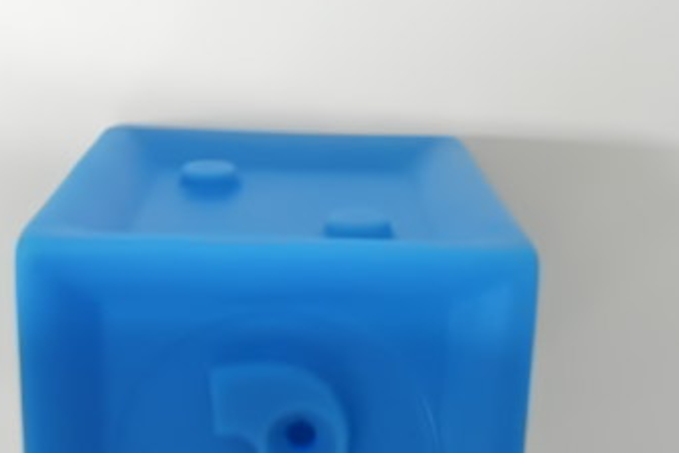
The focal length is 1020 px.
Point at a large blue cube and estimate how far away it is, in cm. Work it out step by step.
Pixel: (279, 326)
Edge pixels: (25, 400), (524, 413)
Size in the image = √((524 - 25)² + (413 - 400)²) = 499 px
Real size ≈ 5.3 cm
Distance from the camera = focal length · real size / size in the image = 1020 · 5.3 / 499 = 10.8 cm
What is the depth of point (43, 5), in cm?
14.9
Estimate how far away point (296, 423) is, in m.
0.111
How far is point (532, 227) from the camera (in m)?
0.158
